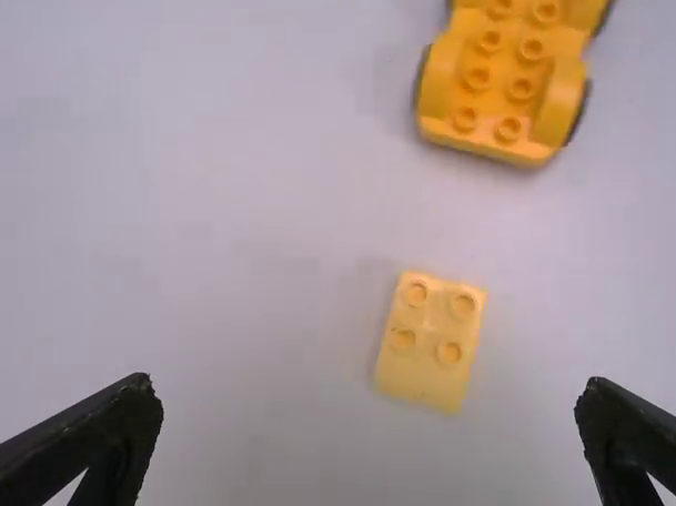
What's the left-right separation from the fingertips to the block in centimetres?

2.2 cm to the right

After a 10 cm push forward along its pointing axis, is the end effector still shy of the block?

no

